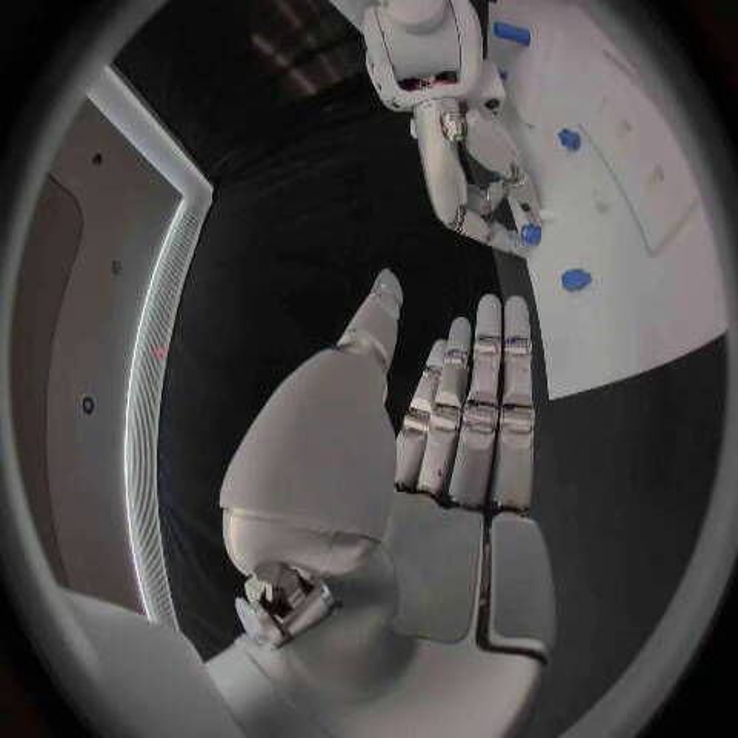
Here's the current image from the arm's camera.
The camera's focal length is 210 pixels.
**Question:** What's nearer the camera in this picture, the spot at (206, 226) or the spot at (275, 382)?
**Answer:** spot at (275, 382)

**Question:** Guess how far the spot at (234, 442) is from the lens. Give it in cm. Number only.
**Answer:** 75.4

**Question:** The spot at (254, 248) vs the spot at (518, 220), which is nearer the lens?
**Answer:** spot at (518, 220)

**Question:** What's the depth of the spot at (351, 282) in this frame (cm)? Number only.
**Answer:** 76.3

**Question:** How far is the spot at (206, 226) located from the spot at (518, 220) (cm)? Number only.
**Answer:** 192.3

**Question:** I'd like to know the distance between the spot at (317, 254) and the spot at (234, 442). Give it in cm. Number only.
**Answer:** 73.4

